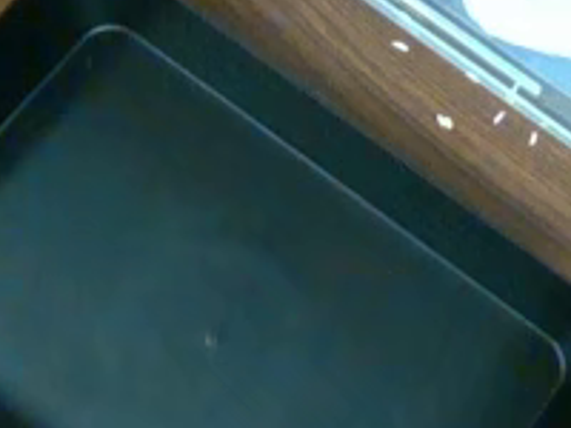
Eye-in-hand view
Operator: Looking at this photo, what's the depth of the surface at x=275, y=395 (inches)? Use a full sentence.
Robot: The distance between the lens and the surface at x=275, y=395 is 14.5in.
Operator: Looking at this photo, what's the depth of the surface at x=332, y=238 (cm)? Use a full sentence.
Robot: The range from the camera to the surface at x=332, y=238 is 39.0cm.
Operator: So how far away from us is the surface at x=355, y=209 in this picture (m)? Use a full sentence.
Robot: The z-distance from the camera to the surface at x=355, y=209 is 0.394m.
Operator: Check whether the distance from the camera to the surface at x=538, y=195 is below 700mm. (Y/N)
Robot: Y
